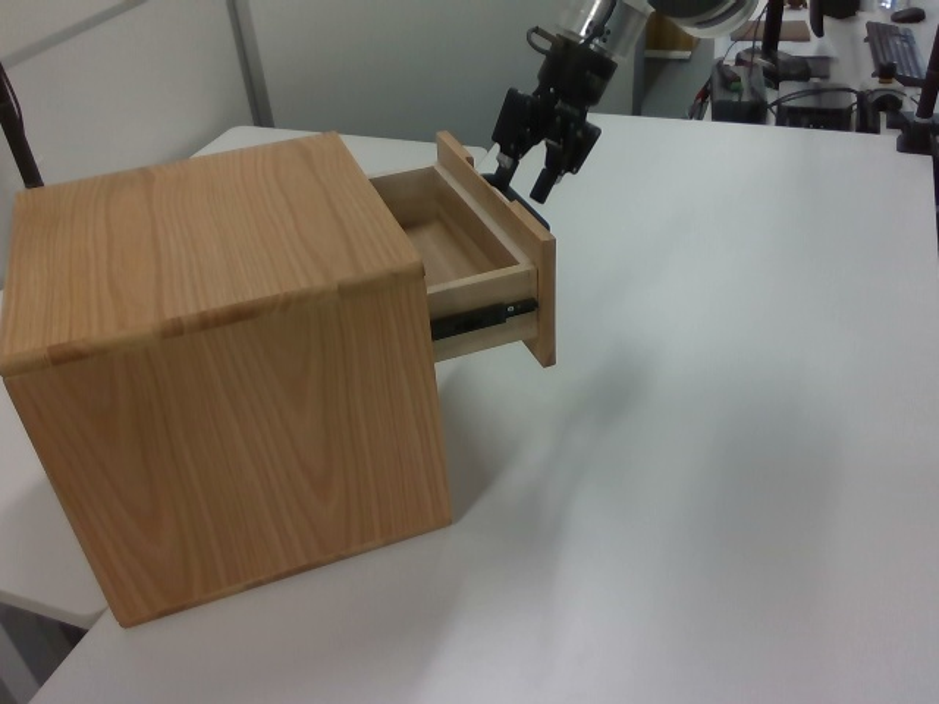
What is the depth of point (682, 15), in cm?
82.6
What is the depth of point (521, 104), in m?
0.936
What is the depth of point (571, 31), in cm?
94.4
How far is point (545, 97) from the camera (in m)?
0.954
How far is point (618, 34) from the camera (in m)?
0.924
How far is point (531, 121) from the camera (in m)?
0.977
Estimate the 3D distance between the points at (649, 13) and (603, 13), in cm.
5.7
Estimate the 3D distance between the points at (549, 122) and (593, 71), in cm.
7.0
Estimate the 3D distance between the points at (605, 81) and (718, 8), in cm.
16.7
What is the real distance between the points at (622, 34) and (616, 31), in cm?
0.8
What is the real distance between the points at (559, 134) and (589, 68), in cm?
8.3
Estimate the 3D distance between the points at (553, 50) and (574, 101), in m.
0.060
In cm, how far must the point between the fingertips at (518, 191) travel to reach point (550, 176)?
4.4
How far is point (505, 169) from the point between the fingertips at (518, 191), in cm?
4.8
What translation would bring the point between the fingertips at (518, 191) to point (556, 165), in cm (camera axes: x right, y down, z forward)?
4.4, -3.2, 0.8
